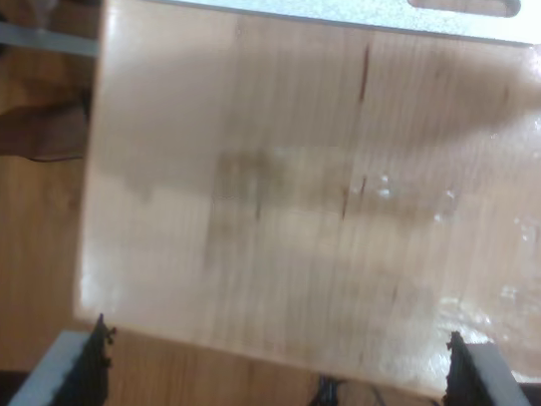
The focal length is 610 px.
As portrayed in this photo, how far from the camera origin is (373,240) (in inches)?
6.93

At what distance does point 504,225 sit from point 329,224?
49 mm

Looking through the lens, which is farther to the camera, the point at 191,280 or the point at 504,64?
the point at 191,280

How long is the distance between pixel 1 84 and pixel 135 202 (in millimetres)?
736

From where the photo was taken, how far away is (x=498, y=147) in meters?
0.165

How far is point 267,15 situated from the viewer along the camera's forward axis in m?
0.169

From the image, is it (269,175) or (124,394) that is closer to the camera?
(269,175)

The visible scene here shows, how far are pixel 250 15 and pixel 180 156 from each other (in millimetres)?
46

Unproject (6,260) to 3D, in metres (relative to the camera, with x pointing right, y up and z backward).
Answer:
(-0.373, -0.082, -0.874)

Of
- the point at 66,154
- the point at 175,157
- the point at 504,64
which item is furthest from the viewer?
the point at 66,154

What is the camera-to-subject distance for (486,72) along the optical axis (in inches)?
6.39

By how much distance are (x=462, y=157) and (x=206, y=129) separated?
7.3 cm

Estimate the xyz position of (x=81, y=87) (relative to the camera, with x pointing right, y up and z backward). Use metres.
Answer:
(-0.250, 0.153, -0.808)

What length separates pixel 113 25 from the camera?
178 mm

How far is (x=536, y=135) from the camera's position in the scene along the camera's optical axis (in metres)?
0.163

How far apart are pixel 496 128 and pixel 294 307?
0.078 m

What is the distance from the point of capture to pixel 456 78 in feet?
0.538

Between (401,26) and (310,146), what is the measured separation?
41mm

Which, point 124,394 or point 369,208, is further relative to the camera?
point 124,394

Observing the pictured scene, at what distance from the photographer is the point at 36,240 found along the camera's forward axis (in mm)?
859

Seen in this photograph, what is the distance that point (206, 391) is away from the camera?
0.818 meters

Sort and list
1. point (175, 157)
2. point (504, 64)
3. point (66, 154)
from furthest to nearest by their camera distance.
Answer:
point (66, 154)
point (175, 157)
point (504, 64)

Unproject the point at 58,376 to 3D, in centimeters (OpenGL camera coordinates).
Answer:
(-3.6, -2.9, -10.4)
